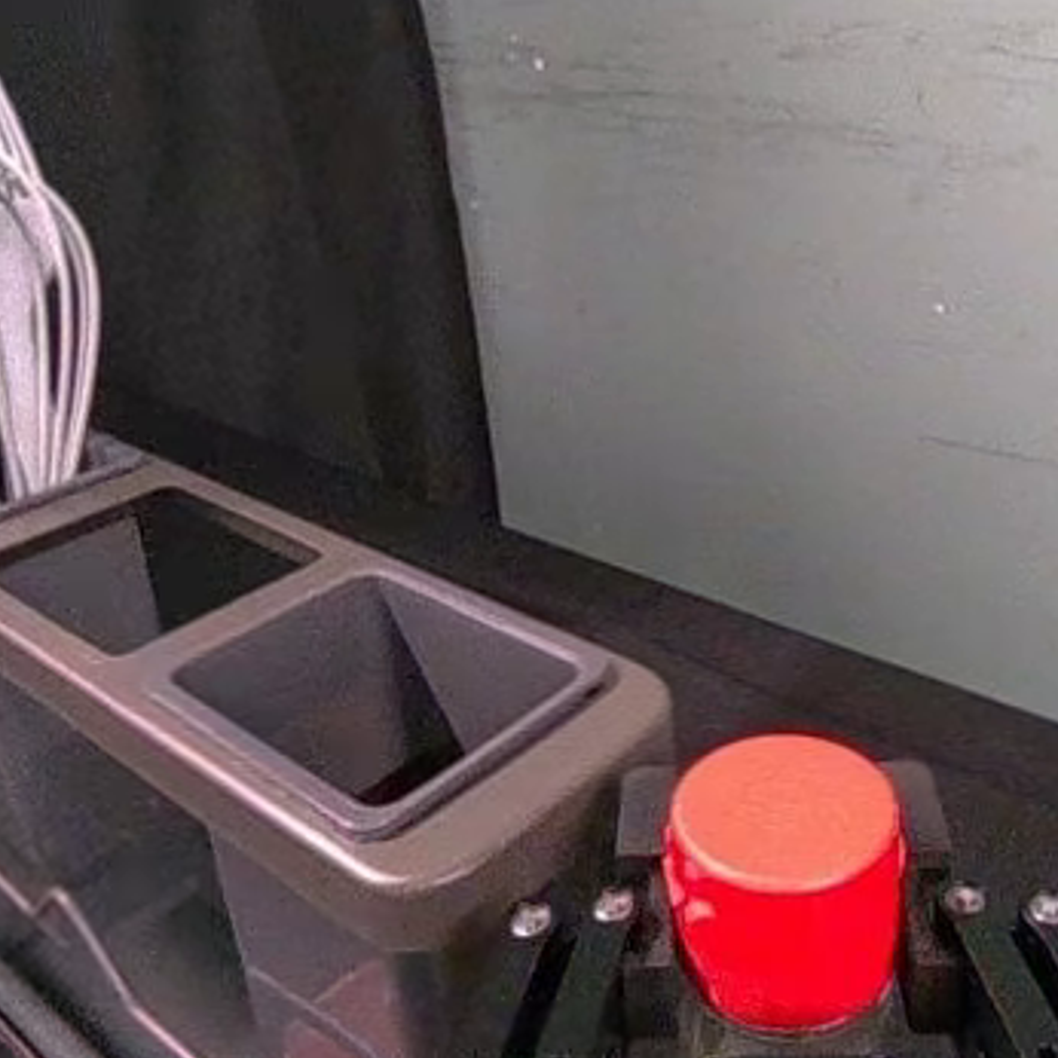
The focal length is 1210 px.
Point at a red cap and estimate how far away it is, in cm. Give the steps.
Location: (784, 879)
Endpoints: (668, 883), (903, 883)
Apparent size = 903 - 668 = 235 px
True size: about 2.6 cm
Distance from the camera = focal length * true size / apparent size = 1210 * 2.6 / 235 = 13.4 cm
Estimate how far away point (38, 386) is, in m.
0.290
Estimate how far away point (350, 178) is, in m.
0.929
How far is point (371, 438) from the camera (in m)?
1.003
